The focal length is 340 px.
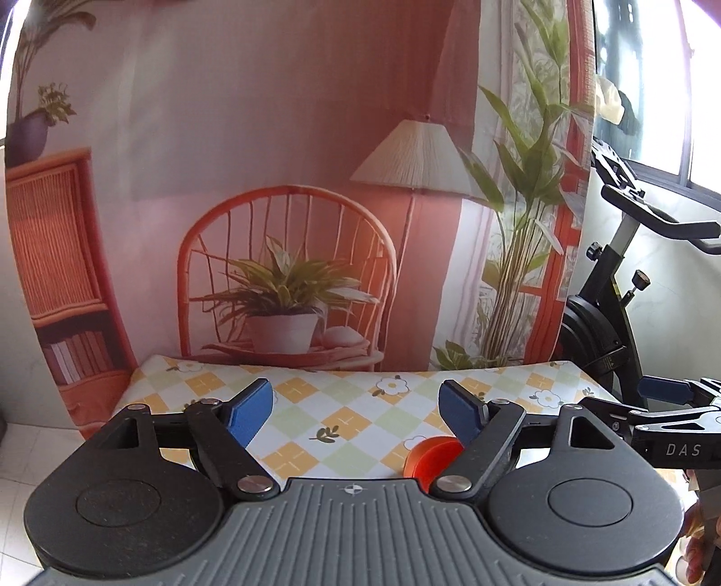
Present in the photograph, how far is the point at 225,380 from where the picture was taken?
56.2cm

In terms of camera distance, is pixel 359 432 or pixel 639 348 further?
pixel 639 348

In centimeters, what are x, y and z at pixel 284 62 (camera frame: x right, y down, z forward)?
(-10.7, -37.3, 41.4)

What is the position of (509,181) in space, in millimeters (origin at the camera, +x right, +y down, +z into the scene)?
(329, -260, 625)

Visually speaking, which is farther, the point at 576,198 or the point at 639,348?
the point at 639,348

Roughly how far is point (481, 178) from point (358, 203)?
26.0 cm

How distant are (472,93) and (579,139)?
34.2 centimetres

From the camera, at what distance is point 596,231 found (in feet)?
3.316

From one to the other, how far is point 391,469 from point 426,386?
0.210 meters

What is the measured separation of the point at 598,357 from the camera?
0.770 m

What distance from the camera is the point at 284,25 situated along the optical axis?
38.2 cm

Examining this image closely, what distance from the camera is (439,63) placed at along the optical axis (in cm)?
47.2

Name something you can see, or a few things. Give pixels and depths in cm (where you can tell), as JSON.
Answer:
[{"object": "printed backdrop", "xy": [271, 180], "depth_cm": 50.3}, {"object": "window", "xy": [675, 90]}]

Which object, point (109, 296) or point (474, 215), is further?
point (474, 215)

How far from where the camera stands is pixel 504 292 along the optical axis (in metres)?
0.745

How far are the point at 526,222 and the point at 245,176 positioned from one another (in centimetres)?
59.2

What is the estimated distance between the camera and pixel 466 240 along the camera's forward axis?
2.169 feet

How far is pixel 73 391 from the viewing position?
0.534 m
